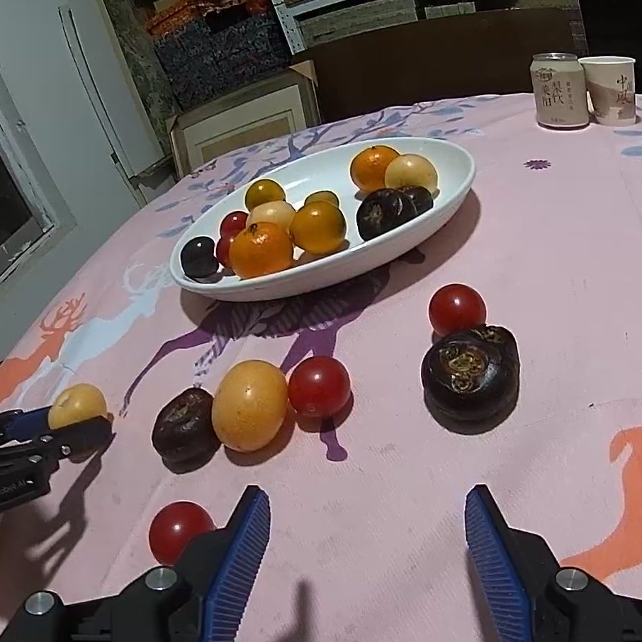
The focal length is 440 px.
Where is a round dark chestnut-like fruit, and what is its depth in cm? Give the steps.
Position in the image: (470, 373)
Edges: (423, 388), (518, 371)
Apparent size = sqrt((518 - 423)^2 + (388 - 371)^2) = 97 px
True size: about 4.1 cm
Depth = focal length * true size / apparent size = 440 * 4.1 / 97 = 18.6 cm
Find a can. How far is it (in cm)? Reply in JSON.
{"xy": [557, 72], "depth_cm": 36.0}
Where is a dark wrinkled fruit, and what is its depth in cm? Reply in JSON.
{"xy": [384, 210], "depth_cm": 26.1}
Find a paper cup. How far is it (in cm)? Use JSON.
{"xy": [608, 72], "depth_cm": 34.3}
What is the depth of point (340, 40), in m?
1.075
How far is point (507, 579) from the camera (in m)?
0.082
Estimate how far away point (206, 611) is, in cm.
6.9
